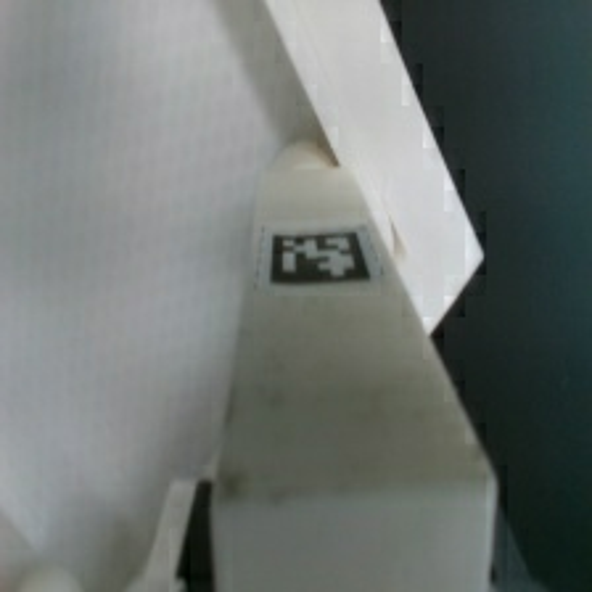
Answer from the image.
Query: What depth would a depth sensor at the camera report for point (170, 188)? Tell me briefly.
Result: Depth: 16.7 cm.
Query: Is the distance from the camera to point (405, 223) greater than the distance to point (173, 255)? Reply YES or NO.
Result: NO
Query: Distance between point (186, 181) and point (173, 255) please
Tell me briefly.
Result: ~1.9 cm
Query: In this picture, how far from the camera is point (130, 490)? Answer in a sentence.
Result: It's about 19.4 cm away.
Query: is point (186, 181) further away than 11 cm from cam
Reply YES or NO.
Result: YES
